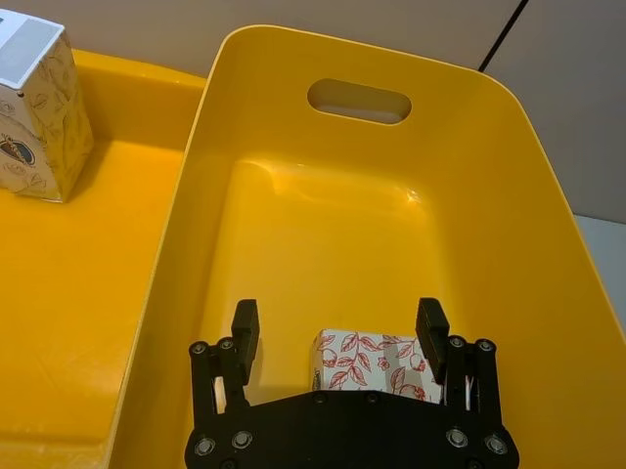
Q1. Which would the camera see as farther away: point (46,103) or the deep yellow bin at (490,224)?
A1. deep yellow bin at (490,224)

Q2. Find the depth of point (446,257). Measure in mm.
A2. 313

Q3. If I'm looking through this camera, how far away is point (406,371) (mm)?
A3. 229

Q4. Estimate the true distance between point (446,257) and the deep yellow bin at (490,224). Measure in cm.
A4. 5.4

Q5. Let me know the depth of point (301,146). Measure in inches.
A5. 12.7

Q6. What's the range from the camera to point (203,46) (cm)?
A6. 26.6

